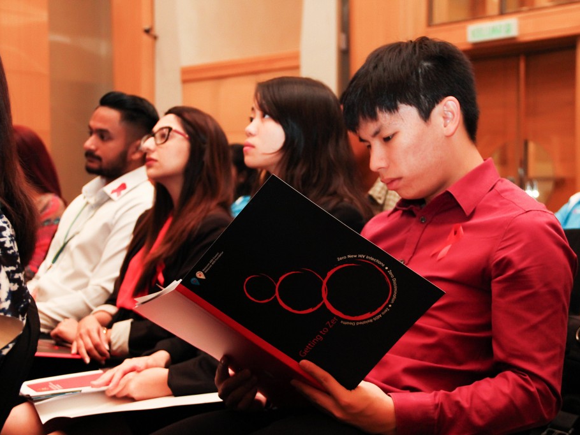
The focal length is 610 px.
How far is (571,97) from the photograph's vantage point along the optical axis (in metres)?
4.45

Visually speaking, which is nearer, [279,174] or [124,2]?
[279,174]

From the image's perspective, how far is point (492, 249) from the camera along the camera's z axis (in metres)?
1.13

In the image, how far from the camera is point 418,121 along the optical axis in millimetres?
1275

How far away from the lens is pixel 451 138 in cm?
129

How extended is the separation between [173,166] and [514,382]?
1555 mm

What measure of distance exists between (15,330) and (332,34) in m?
4.18

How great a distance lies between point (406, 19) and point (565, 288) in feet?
12.7

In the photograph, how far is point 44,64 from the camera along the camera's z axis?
17.1 feet

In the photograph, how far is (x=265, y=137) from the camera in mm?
2081

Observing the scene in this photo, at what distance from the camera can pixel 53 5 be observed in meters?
5.48

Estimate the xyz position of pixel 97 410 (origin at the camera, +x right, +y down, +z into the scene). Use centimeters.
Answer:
(-46, 46, 145)

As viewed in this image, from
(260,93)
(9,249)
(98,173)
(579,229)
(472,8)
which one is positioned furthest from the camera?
(472,8)

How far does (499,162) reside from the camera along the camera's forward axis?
467 centimetres

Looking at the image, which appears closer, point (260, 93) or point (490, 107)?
point (260, 93)

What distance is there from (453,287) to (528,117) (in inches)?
151

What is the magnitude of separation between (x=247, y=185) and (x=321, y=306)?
321cm

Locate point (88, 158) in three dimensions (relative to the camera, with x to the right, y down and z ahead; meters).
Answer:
(-1.03, -0.30, 3.13)

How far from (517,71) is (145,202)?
3.14 metres

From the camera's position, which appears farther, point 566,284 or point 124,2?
point 124,2

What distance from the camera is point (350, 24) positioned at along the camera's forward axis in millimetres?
4758

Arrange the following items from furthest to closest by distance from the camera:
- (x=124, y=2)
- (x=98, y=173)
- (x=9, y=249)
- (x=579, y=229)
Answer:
(x=124, y=2), (x=98, y=173), (x=579, y=229), (x=9, y=249)

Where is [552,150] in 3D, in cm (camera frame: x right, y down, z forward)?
(194, -49, 453)
